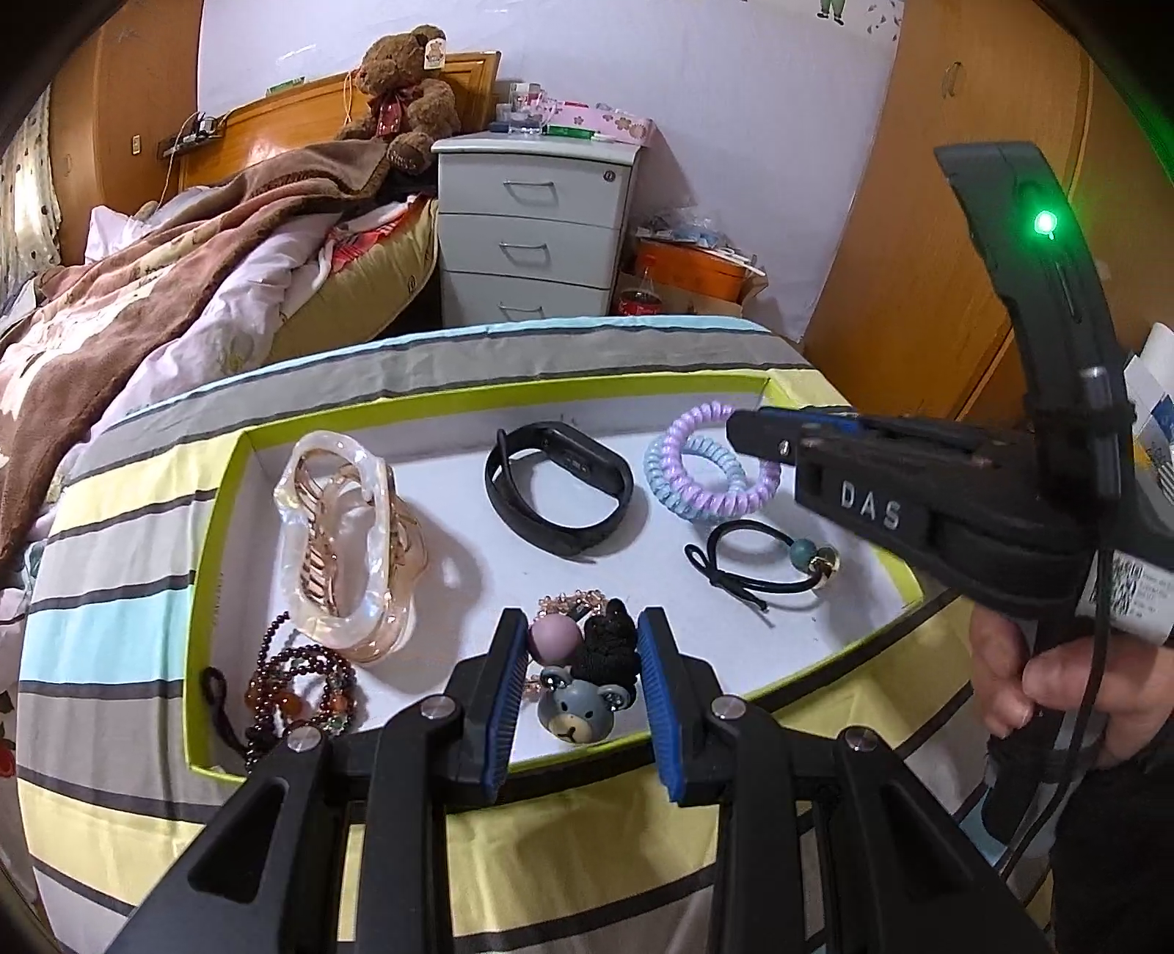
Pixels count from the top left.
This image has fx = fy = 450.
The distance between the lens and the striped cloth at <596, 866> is 4 in.
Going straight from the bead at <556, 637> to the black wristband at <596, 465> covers 4 in.
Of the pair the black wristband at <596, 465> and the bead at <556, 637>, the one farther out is the black wristband.
